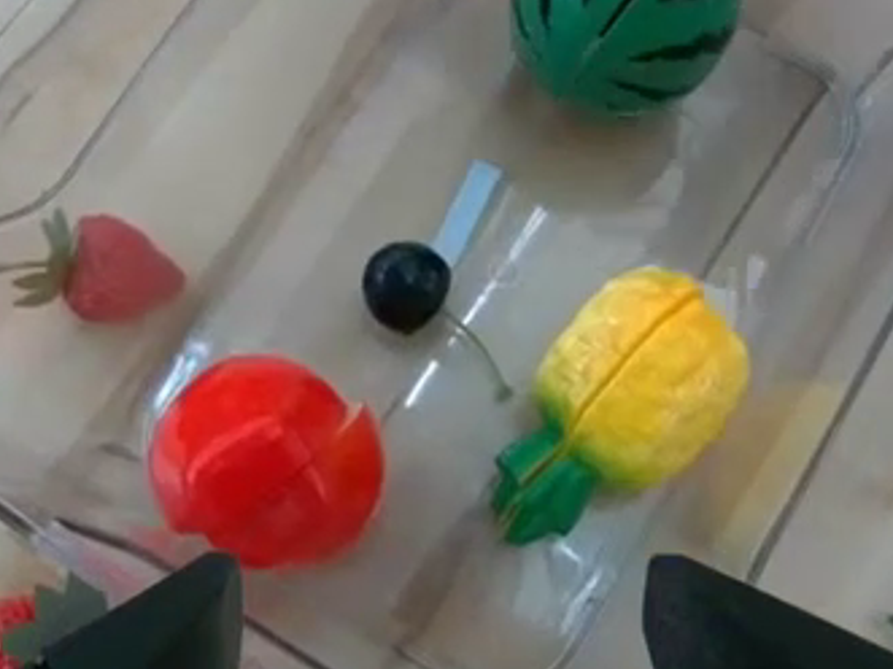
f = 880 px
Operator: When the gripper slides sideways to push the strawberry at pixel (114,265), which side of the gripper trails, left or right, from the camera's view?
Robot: right
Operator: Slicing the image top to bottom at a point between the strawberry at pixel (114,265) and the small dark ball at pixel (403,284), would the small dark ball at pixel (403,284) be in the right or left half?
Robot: right
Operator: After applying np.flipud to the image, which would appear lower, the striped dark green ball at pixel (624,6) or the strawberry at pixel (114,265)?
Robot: the striped dark green ball
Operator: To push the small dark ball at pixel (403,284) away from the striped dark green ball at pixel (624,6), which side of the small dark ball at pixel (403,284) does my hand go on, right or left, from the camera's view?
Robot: right
